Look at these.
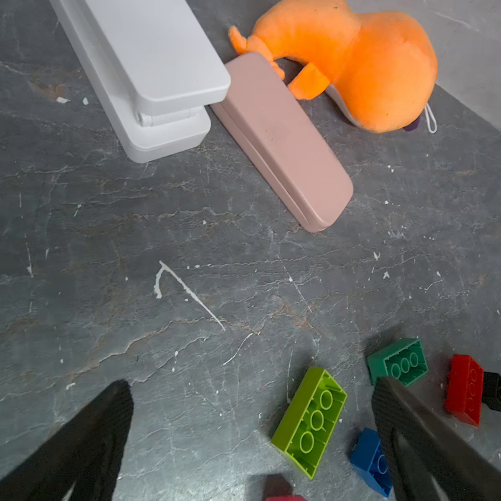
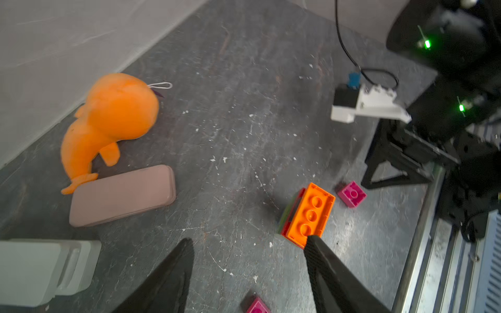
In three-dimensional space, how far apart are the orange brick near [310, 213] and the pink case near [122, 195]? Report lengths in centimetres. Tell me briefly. Just about 29.9 cm.
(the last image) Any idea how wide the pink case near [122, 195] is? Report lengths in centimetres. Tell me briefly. I'd estimate 7.1 cm.
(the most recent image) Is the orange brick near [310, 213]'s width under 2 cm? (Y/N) N
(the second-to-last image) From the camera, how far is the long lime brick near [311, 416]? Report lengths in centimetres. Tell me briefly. It's roughly 21.3 cm from the lens.
